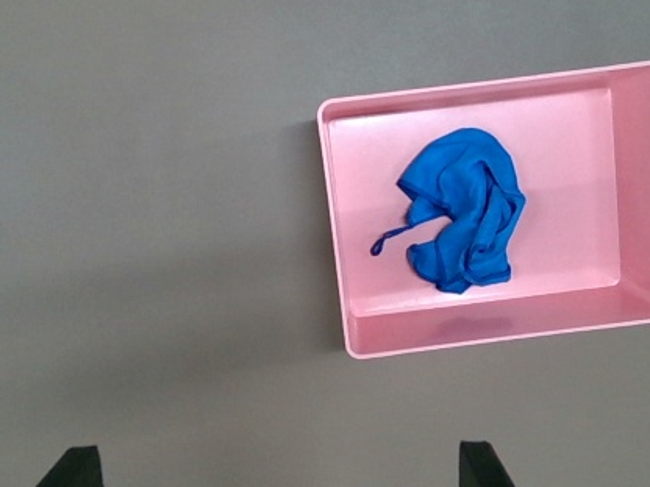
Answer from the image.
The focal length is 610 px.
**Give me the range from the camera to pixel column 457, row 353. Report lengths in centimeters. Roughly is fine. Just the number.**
68

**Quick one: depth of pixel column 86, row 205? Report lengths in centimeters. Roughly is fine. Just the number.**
65

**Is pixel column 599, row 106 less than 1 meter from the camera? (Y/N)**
Y

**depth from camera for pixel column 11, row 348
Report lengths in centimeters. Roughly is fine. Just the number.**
67

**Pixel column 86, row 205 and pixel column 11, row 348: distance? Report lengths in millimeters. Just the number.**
187

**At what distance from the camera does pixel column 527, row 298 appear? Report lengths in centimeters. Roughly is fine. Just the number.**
66

